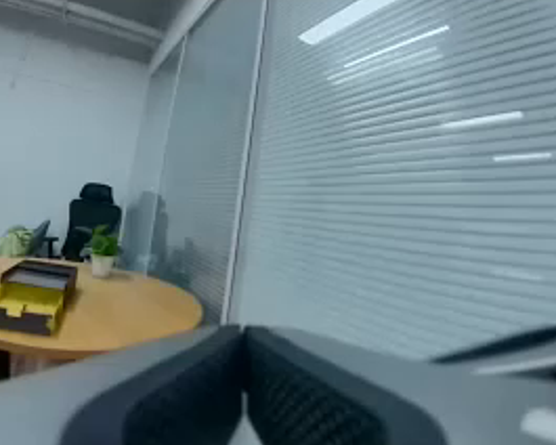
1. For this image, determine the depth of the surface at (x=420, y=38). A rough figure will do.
Around 61 centimetres
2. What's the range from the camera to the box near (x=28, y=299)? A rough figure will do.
Around 77 centimetres
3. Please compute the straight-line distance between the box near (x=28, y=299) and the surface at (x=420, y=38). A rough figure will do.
Around 125 centimetres
